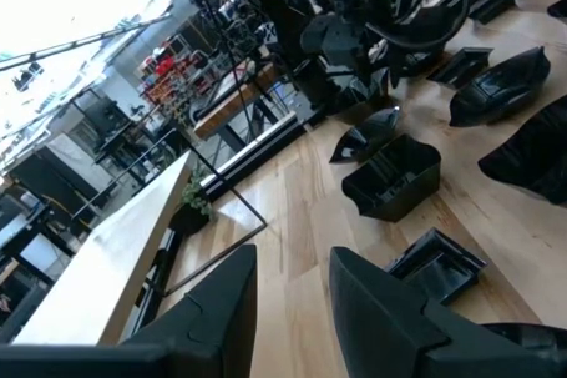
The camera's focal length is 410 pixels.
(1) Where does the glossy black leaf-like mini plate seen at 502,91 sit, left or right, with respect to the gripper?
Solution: right
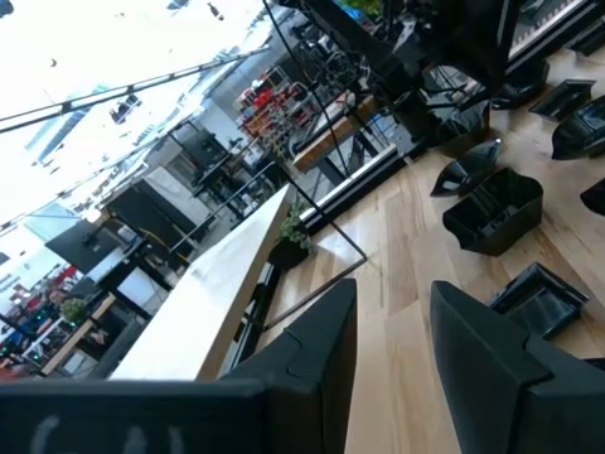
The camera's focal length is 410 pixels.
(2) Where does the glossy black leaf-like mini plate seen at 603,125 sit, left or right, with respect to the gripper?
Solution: right
